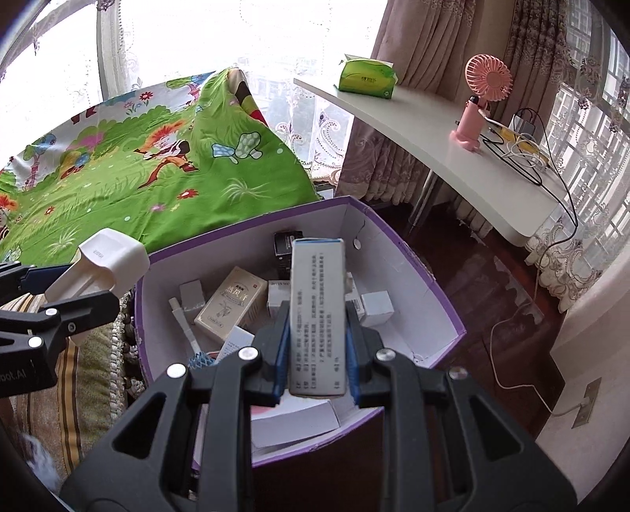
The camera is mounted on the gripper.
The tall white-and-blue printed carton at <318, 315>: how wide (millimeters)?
My estimate is 24 mm.
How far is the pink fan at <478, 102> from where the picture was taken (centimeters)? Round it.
The camera is 30 cm from the pink fan at <478, 102>.
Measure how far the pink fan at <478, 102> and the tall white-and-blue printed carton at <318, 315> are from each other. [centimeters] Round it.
43 cm
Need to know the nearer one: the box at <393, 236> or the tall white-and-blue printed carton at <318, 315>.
It looks like the tall white-and-blue printed carton is nearer.
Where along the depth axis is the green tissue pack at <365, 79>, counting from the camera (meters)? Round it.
Depth: 0.45 m.
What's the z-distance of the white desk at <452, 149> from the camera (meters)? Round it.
Looks like 0.32 m.
